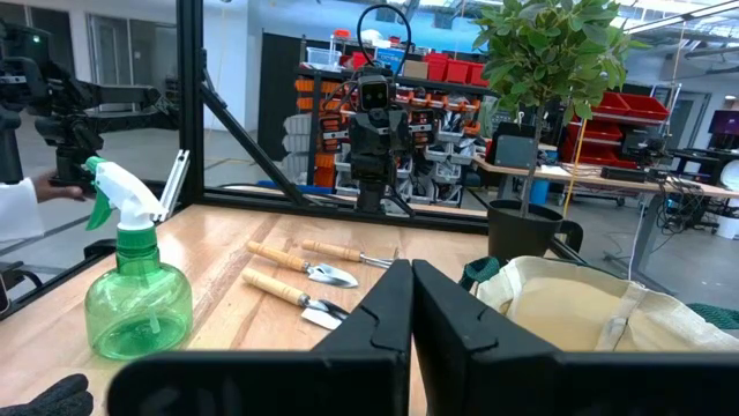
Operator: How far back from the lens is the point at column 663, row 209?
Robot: about 262.1 centimeters
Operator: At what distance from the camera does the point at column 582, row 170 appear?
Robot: about 239.7 centimeters
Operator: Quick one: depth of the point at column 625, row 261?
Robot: about 283.8 centimeters
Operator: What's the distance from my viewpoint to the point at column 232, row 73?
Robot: about 429.7 centimeters
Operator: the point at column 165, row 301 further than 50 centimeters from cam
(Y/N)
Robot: N
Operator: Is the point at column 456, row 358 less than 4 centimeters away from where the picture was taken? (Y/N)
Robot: N
